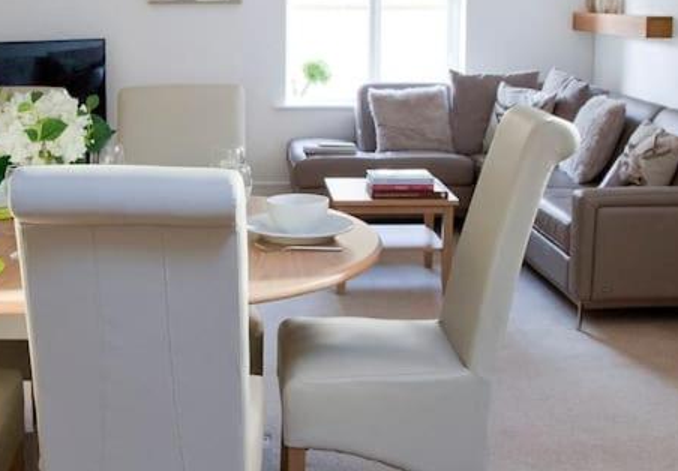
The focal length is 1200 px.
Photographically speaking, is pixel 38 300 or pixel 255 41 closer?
pixel 38 300

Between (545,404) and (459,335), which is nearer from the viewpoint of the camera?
(459,335)

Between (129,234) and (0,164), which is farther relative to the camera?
(0,164)

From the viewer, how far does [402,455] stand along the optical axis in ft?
9.31

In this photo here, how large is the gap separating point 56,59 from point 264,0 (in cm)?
136

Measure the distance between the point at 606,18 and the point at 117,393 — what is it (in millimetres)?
5377

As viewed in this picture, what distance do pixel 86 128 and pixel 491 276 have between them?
3.51 ft

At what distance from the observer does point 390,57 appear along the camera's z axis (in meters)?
7.65

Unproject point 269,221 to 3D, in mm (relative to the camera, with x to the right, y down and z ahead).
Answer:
(-176, -36, 3020)

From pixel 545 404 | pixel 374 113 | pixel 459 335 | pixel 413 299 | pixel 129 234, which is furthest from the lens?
pixel 374 113

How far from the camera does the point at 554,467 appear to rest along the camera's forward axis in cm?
348

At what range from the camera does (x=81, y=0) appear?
23.6 feet

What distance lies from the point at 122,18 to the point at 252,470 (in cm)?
523

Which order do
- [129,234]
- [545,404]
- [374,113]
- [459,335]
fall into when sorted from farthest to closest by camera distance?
[374,113] > [545,404] > [459,335] > [129,234]

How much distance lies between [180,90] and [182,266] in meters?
2.16

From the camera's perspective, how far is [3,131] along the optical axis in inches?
113

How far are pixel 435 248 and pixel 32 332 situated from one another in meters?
3.83

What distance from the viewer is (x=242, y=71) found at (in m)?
7.40

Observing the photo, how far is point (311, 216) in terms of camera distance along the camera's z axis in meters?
2.98

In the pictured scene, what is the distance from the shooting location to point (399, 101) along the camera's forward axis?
276 inches

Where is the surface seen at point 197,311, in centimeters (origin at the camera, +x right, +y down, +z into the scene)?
(-24, 13, 206)

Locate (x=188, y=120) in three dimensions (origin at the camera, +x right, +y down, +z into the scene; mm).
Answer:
(-514, -391, 4066)

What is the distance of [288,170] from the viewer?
24.2 feet
